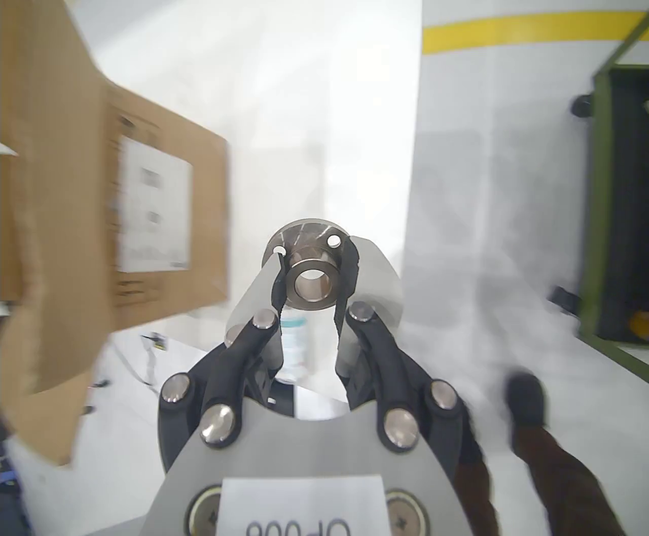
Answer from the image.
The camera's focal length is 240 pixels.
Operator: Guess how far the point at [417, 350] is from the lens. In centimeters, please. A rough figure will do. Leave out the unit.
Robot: 85
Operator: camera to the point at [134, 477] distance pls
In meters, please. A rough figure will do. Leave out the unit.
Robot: 1.61
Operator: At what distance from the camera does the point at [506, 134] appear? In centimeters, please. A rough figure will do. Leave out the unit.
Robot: 69
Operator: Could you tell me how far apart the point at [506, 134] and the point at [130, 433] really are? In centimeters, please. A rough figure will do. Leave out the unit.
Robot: 256
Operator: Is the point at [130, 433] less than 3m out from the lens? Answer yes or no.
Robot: Yes
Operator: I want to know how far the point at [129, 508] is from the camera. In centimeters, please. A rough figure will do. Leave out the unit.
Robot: 169
